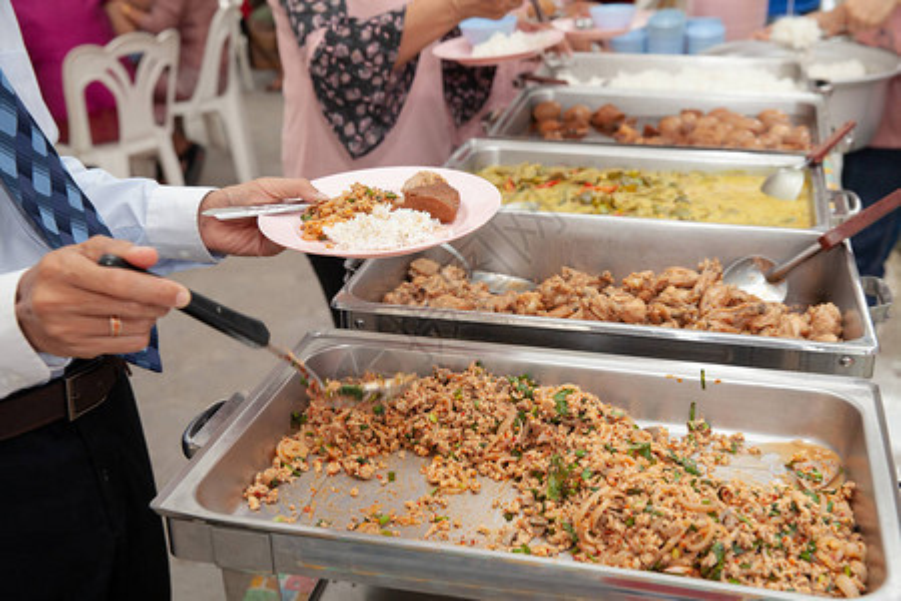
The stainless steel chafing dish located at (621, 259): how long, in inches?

23.2 in

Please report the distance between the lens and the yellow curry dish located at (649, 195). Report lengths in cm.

159.1 cm

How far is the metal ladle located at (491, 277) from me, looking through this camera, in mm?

1501 mm

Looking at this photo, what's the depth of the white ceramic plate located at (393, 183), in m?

1.284 m

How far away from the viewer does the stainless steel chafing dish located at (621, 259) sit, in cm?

146.8 cm

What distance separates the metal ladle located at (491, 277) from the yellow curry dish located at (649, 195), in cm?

24.4 cm

